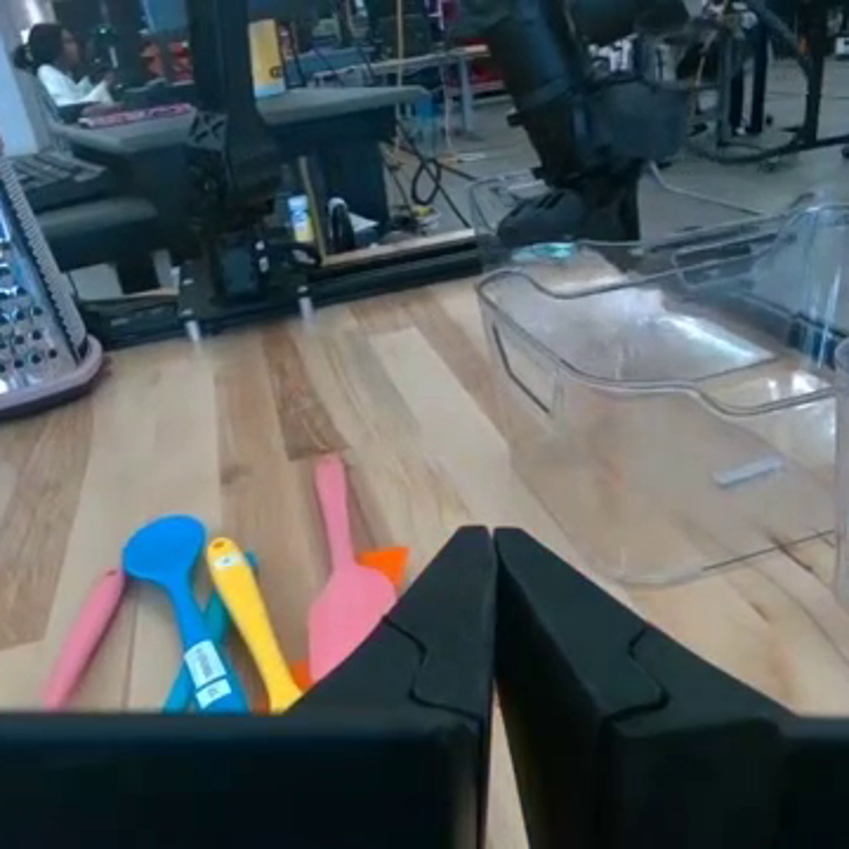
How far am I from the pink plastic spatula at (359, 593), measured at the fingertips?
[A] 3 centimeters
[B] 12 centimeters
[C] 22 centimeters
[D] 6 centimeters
C
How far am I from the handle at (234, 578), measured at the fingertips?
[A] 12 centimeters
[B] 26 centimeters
B
